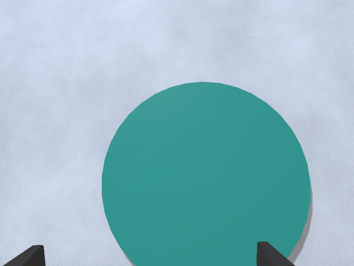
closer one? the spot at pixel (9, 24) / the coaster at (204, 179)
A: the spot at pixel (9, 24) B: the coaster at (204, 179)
B
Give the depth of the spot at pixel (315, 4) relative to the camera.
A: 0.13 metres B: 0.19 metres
A
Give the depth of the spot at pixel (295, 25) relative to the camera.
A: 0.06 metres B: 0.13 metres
B
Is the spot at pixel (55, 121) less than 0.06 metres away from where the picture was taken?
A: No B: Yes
A
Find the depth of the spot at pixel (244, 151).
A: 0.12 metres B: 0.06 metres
A
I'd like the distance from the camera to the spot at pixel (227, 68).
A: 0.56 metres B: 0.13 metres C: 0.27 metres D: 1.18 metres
B
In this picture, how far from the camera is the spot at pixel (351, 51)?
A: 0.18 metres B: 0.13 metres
B
